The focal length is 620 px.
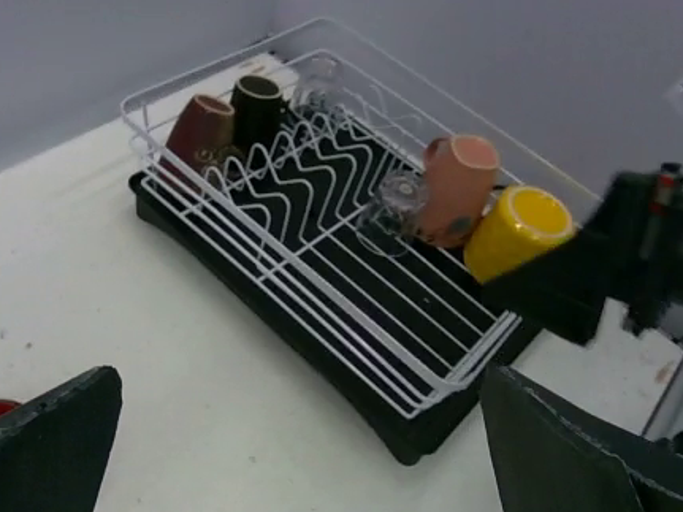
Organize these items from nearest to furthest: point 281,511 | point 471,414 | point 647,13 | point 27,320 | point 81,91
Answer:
point 281,511 → point 27,320 → point 471,414 → point 647,13 → point 81,91

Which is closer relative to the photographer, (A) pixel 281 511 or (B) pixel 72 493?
(B) pixel 72 493

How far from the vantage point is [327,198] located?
0.690m

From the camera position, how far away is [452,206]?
636 millimetres

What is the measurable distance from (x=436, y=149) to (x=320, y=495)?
0.383 m

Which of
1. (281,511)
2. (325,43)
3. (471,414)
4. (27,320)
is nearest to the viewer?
(281,511)

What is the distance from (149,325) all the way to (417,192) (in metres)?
0.295

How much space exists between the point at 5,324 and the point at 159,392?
0.160m

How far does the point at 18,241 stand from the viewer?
62.6 centimetres

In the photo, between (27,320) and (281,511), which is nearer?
(281,511)

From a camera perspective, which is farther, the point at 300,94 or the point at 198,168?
the point at 300,94

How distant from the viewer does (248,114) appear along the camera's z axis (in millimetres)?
657

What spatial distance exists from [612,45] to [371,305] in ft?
1.286

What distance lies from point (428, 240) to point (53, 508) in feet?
1.918

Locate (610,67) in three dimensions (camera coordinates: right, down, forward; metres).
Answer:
(0.298, -0.207, 0.703)

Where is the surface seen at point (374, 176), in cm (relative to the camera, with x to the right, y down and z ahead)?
(3.9, -9.2, 73.5)

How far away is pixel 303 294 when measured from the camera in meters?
0.600

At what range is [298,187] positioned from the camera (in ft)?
2.270

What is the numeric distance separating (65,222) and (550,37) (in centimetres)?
58.0

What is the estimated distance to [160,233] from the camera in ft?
2.210

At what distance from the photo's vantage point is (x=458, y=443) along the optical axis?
59.1cm

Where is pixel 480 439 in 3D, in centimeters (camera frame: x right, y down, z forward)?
(13.8, 18.1, 59.9)

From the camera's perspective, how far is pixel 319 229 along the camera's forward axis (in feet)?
2.162
